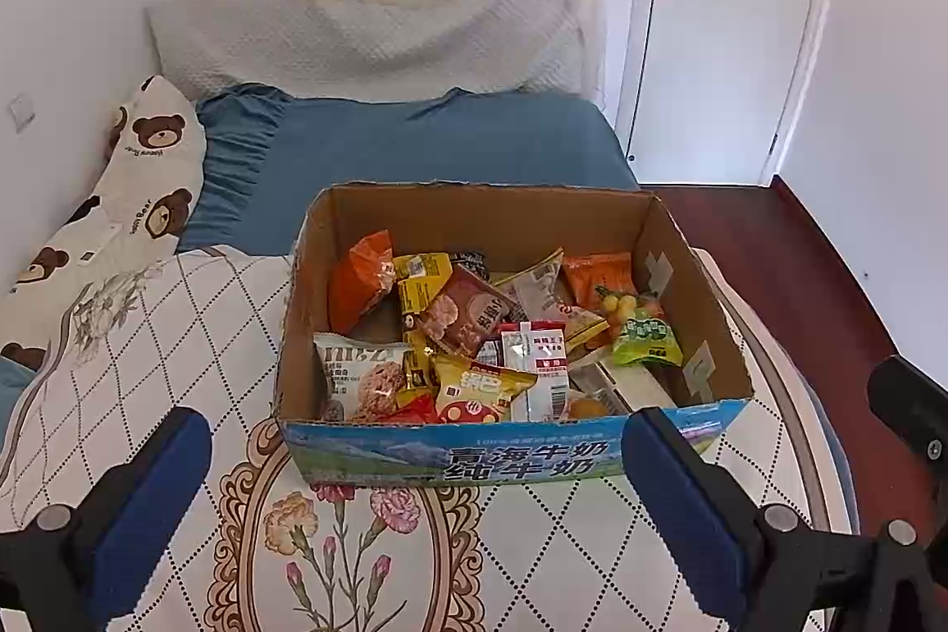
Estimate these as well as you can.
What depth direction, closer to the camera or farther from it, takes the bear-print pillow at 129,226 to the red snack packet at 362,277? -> Closer
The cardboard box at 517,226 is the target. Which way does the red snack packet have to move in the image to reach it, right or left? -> Right
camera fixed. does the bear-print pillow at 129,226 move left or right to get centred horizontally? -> Right
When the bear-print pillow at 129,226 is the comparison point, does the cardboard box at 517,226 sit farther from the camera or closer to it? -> Closer
